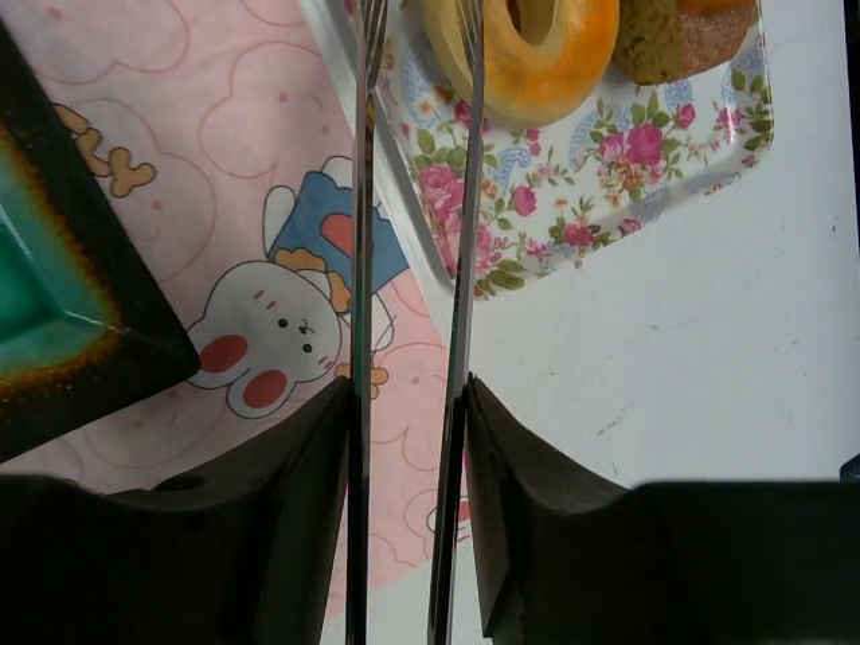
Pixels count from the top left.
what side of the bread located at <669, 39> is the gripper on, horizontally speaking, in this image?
left
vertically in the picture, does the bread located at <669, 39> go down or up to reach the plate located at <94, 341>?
down
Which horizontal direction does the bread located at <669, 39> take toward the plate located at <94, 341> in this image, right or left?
left
